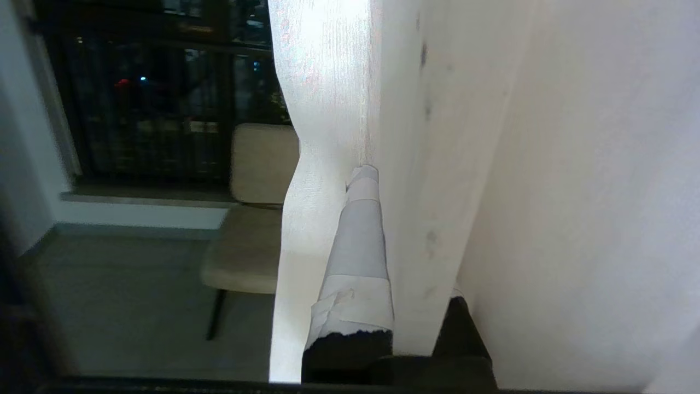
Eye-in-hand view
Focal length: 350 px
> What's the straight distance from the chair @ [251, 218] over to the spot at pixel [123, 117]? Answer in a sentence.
The actual distance between the chair @ [251, 218] and the spot at pixel [123, 117] is close to 0.79 m.
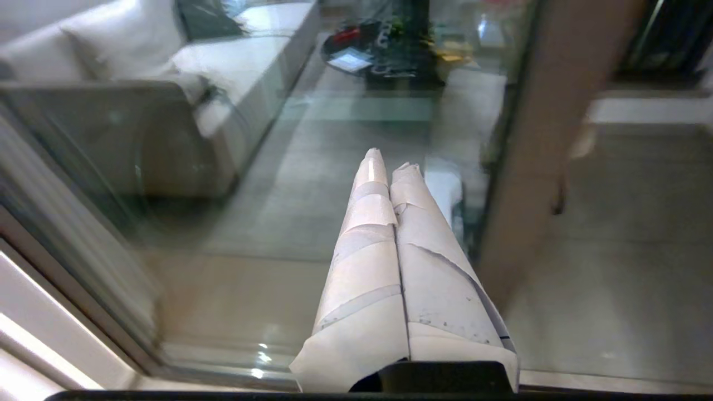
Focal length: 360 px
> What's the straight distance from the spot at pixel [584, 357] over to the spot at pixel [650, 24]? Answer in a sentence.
The actual distance between the spot at pixel [584, 357] and the spot at pixel [650, 24] is close to 1.60 m.
